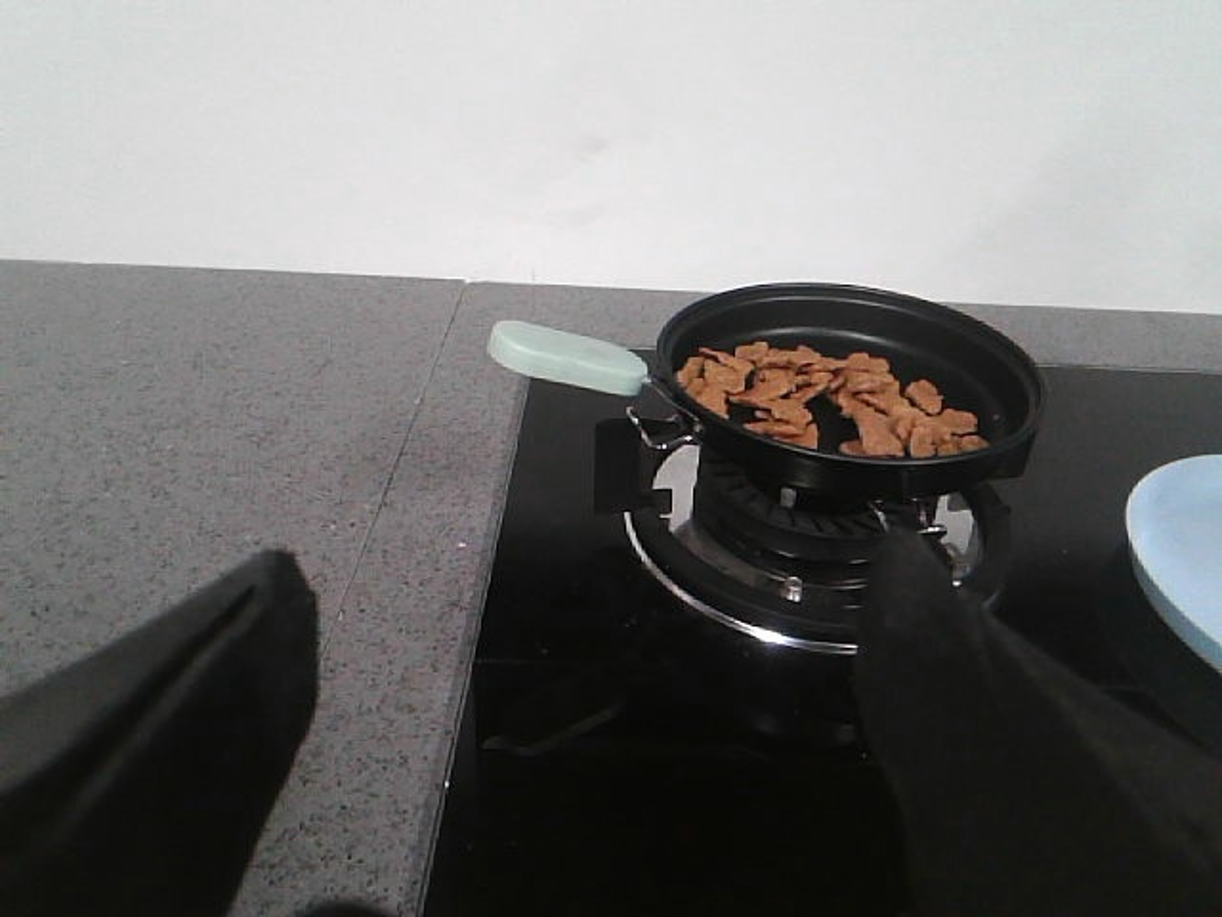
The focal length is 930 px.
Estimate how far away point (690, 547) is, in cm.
42.1
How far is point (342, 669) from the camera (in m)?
0.371
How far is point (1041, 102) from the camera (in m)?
0.612
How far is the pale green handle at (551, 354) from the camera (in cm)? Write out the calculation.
Physical size: about 6.3 cm
Endpoints: (488, 340), (646, 377)
Size in pixels = sqrt((646 - 488)^2 + (377 - 340)^2) = 162 px
Depth = focal length * physical size / size in pixels = 930 * 6.3 / 162 = 36.2 cm
